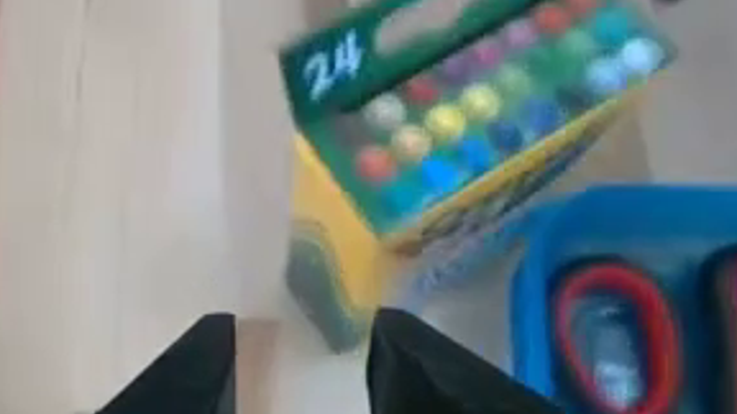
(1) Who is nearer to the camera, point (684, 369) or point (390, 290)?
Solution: point (390, 290)
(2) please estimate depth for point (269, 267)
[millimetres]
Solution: around 249mm
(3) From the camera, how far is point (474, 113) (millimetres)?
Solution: around 166mm
